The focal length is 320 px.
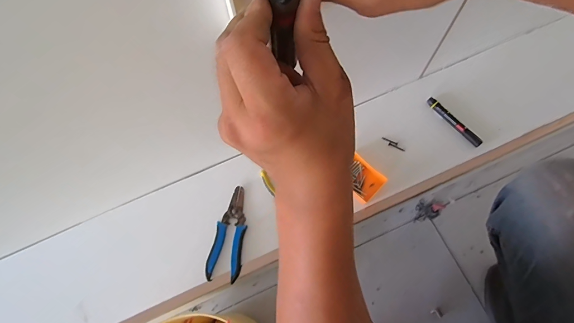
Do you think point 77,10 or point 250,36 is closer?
point 250,36

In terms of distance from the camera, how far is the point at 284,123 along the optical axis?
17.7 centimetres

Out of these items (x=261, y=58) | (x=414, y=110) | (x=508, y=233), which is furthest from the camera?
(x=414, y=110)

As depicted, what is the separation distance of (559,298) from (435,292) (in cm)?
34.5

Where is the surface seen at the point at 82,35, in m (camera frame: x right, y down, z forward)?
(-0.475, -0.292, 0.748)

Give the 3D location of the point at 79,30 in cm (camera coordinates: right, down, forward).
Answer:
(-47.8, -30.1, 74.1)

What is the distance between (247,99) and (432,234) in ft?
2.364

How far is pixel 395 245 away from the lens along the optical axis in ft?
2.516

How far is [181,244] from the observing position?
71.4cm

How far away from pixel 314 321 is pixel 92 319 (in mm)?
545

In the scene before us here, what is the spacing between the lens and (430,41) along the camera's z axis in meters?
0.635

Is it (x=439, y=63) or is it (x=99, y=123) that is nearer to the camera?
(x=439, y=63)

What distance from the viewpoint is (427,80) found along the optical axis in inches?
26.11

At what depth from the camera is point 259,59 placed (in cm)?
17.1

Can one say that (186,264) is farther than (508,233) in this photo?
Yes

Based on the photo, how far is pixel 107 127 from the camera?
2.664 ft

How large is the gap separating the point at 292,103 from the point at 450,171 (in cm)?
55.2

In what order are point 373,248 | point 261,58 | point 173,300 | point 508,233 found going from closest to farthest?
1. point 261,58
2. point 508,233
3. point 173,300
4. point 373,248

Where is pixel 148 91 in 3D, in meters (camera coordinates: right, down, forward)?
(-0.360, -0.182, 0.836)

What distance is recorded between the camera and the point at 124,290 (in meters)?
0.632

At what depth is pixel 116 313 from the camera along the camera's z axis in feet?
1.994

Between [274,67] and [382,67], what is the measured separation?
1.879 feet

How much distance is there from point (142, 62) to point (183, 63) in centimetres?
10.1
